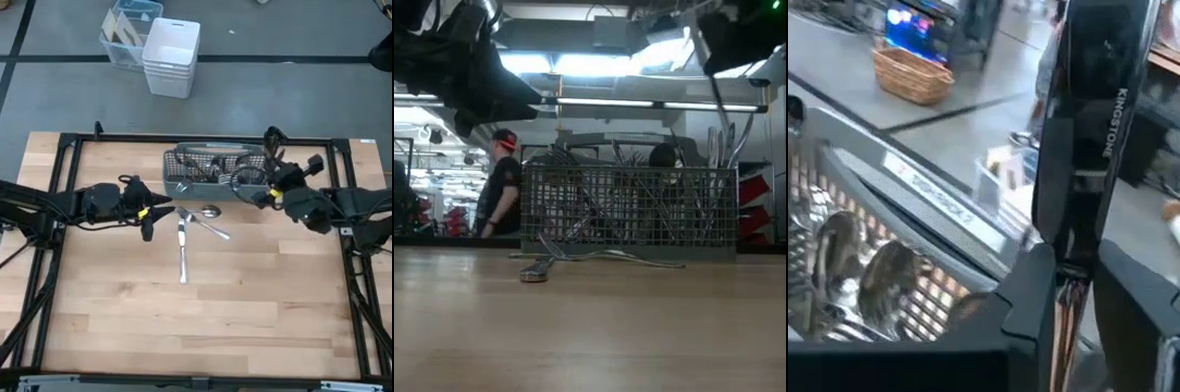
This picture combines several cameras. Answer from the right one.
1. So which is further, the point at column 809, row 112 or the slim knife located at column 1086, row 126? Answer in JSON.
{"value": "point at column 809, row 112"}
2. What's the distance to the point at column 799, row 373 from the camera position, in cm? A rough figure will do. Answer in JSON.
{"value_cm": 4}
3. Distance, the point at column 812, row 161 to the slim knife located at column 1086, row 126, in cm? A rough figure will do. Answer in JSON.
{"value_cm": 27}
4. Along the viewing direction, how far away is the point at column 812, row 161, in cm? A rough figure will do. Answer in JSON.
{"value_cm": 31}
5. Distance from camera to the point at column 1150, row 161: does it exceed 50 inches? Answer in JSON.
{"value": true}
